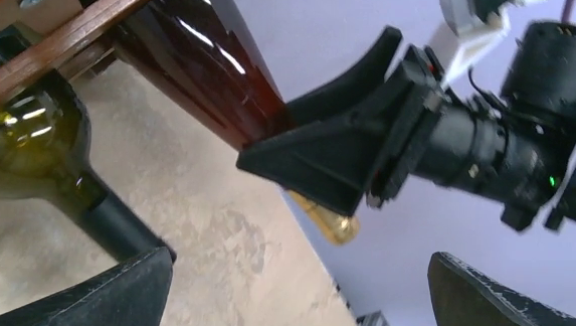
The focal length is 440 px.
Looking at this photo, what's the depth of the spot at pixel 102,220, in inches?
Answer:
9.8 inches
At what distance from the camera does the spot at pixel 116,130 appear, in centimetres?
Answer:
39.3 centimetres
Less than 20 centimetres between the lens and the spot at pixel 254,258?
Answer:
no
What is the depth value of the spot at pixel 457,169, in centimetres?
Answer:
26.3 centimetres
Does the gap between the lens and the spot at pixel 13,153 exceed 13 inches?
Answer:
no
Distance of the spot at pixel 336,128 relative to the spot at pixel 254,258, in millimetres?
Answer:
255 millimetres
